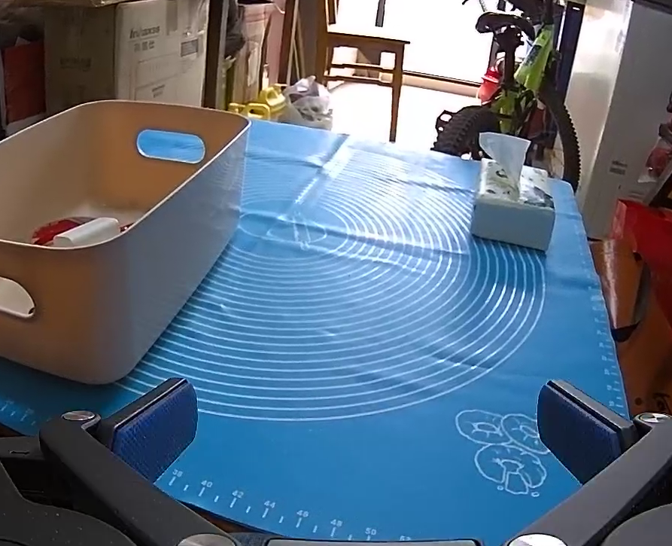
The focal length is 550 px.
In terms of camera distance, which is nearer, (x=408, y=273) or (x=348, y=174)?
(x=408, y=273)

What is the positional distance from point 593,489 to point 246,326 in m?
0.389

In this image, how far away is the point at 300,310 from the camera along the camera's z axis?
1.535 feet

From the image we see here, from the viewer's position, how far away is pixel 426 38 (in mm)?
3211

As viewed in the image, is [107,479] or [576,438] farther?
[576,438]

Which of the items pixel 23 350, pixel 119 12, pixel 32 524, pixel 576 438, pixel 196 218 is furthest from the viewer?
pixel 119 12

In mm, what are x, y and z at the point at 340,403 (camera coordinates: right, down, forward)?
(3, 89, 379)

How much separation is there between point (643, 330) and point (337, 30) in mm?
1789

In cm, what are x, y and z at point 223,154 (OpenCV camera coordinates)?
(-9.1, -9.4, 44.2)

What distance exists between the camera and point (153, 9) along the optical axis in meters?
1.160

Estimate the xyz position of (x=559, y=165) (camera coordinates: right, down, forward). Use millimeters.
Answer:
(710, -343, 1680)

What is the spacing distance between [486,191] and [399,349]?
0.817ft

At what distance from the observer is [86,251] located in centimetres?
29.6

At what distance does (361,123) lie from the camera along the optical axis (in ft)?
7.913

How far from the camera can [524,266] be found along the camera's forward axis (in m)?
0.565

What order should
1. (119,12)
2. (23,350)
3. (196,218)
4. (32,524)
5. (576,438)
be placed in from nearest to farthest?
(32,524) < (576,438) < (23,350) < (196,218) < (119,12)

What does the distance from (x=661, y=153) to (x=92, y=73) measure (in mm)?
1454

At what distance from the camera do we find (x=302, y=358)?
414 millimetres

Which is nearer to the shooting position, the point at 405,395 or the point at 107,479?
the point at 107,479

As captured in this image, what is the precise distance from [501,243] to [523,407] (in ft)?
0.851

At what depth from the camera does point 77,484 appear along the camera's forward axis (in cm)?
7.5

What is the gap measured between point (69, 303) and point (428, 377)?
0.834ft

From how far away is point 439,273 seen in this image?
21.33 inches
